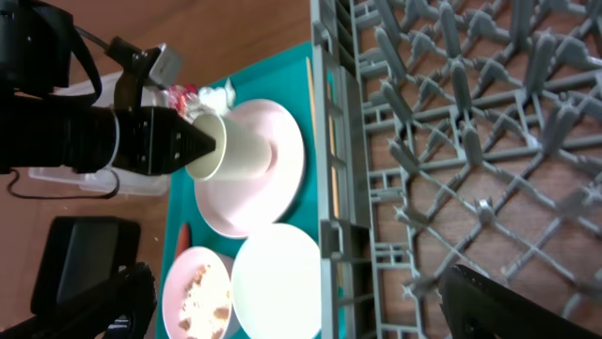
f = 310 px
Operator: Approach-axis distance from fingertips to the bowl at x=195, y=257, please.
Robot: 23.9 centimeters
Operator: Approach-axis distance from fingertips to the teal tray at x=273, y=80, please.
Robot: 38.2 centimeters
Operator: Is the target, the bowl at x=195, y=257, left or right of where the fingers are?
Robot: left
Operator: how far up or down should you move the gripper, in its own frame, to line up on the teal tray at x=273, y=80?
Robot: up 0.3 centimeters
